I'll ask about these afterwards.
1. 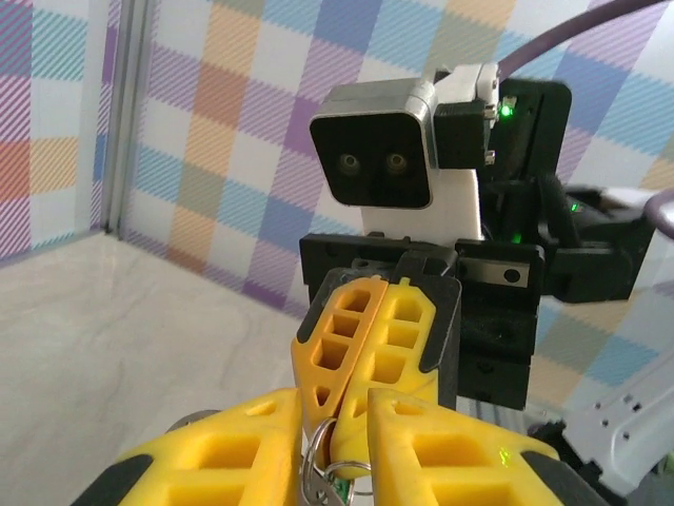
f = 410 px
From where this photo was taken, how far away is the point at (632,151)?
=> The depth is 22.8 in.
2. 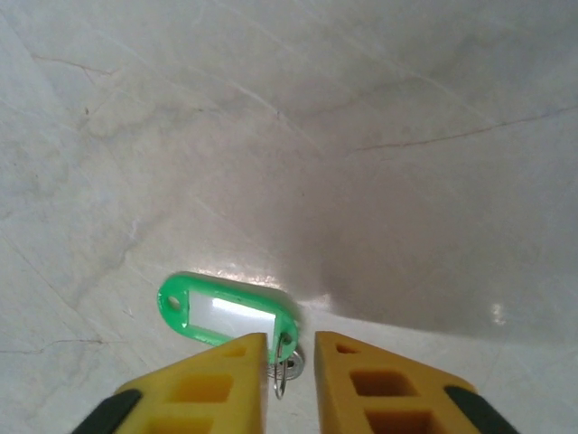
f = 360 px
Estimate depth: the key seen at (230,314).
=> The depth is 4.5 in.
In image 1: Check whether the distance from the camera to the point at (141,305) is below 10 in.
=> No
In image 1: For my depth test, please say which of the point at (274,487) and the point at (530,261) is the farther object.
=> The more distant is the point at (530,261).
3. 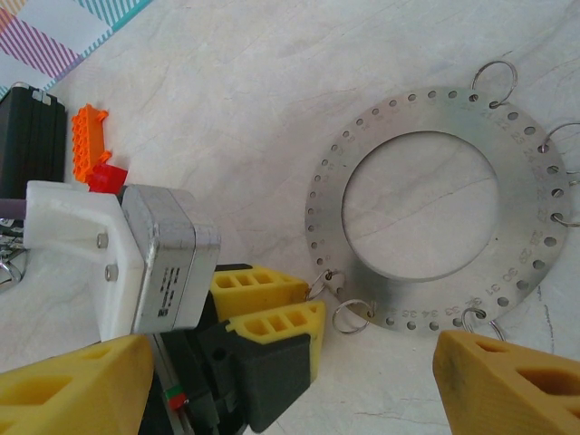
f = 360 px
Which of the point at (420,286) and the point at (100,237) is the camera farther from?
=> The point at (420,286), it's more distant.
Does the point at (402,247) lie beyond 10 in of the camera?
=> No
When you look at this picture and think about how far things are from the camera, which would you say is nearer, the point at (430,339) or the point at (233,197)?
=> The point at (430,339), by the look of it.
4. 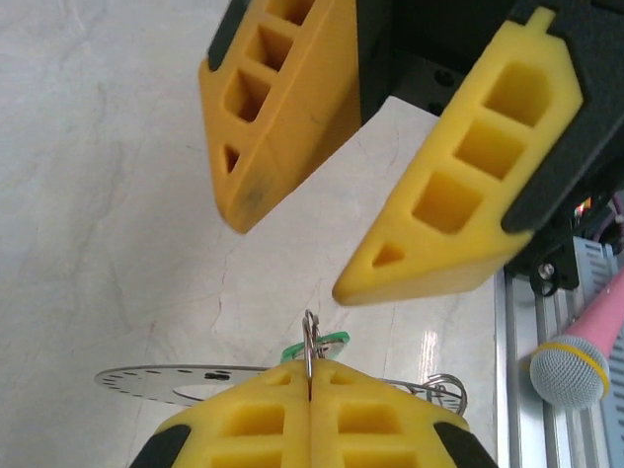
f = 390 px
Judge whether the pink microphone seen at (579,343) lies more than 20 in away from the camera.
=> No
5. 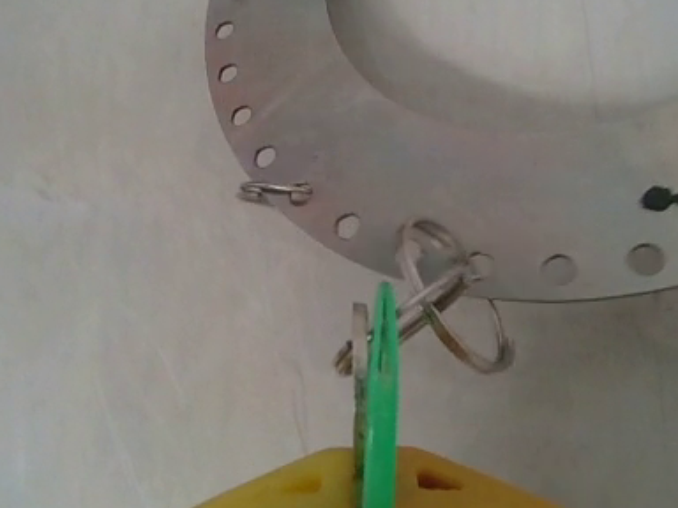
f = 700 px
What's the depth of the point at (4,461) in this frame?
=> 6.4 in.
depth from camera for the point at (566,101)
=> It's about 4.9 in away.
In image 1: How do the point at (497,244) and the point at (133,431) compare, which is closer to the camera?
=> The point at (497,244), by the look of it.
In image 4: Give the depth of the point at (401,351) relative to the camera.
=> Depth: 12.6 in.
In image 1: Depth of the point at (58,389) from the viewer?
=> It's 17.4 in away.
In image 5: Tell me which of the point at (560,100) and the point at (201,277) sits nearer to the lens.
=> The point at (560,100).
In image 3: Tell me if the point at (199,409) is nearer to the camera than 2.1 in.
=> No
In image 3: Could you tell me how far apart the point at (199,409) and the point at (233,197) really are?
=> Straight line: 7.0 in.
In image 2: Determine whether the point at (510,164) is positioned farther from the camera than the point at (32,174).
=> No
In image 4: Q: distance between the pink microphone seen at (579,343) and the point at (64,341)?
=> I get 15.5 in.
